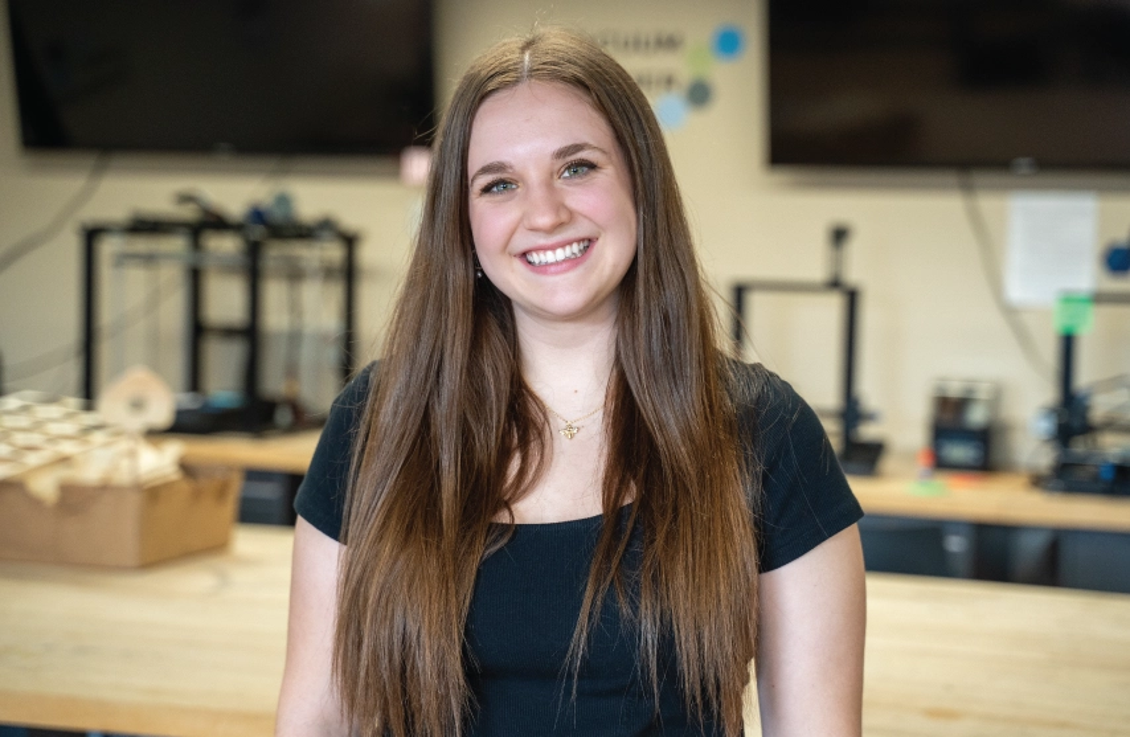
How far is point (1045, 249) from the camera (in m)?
3.78
